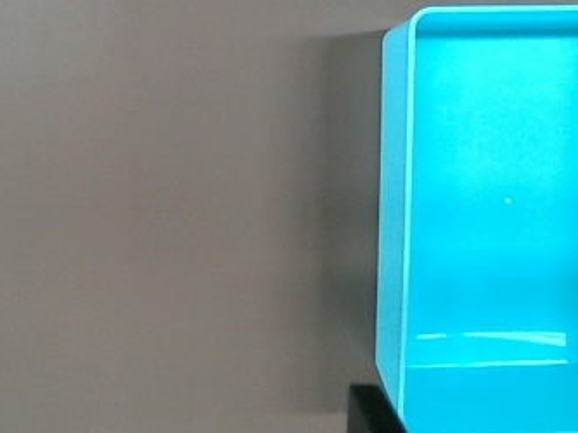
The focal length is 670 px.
Compared with the jaws, is the bin at column 391, row 239 on the left or the right? Return JSON.
Answer:
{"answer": "right"}
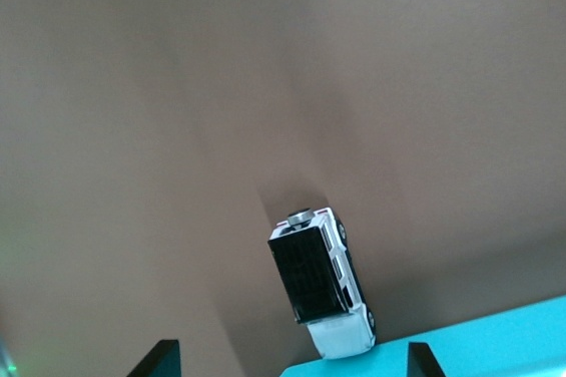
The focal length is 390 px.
Compared with the jaws, is the turquoise bin at column 501, row 356 on the left or the right? Return JSON.
Answer:
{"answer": "right"}
